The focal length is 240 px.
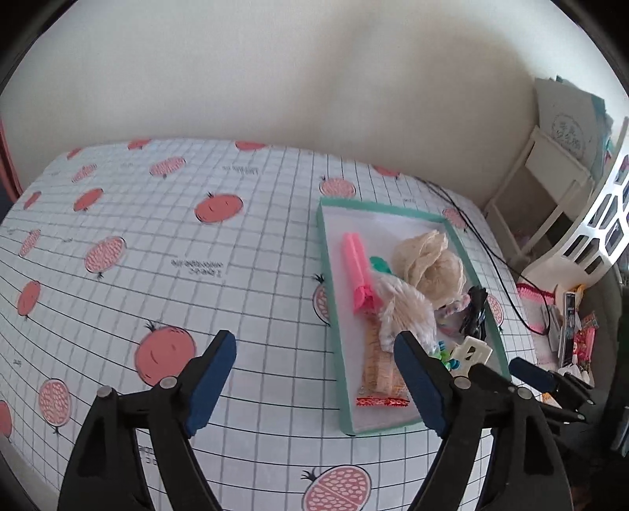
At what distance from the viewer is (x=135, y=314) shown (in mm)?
211

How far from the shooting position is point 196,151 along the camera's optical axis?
41.2 centimetres

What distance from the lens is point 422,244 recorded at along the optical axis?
26.8 cm

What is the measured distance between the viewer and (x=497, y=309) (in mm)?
315

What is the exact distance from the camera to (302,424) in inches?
7.40

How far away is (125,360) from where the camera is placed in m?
0.180

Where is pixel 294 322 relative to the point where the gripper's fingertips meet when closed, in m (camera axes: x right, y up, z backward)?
(-0.019, -0.020, -0.117)

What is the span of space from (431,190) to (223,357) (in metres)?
0.540

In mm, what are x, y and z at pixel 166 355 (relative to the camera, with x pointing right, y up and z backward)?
(-146, -84, -197)

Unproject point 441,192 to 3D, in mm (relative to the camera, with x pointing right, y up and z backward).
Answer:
(298, 181, -486)

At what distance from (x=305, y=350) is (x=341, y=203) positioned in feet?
0.698

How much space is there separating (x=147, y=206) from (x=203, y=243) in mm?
139

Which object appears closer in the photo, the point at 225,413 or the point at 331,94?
the point at 225,413

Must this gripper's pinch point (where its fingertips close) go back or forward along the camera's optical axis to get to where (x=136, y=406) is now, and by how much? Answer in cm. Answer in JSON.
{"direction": "back", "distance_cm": 7.8}

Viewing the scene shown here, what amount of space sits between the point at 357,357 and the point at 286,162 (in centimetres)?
36.7

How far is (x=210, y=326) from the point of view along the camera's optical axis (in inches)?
8.88

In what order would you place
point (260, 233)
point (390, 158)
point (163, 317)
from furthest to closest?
point (390, 158)
point (260, 233)
point (163, 317)

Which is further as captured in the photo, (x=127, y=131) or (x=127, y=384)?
(x=127, y=131)

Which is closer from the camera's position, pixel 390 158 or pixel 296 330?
pixel 296 330

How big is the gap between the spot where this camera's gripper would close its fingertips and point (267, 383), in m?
0.111

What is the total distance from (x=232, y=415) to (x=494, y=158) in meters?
0.745

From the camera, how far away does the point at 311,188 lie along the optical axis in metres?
0.389

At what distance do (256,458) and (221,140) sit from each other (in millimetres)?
550

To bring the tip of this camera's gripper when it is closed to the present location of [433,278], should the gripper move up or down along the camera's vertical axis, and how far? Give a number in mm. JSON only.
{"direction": "up", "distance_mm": 26}

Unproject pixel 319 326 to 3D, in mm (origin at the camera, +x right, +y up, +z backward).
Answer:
(7, -59, -250)

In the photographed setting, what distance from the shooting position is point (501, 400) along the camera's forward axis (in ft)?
0.178

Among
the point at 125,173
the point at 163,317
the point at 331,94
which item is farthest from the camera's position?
the point at 331,94
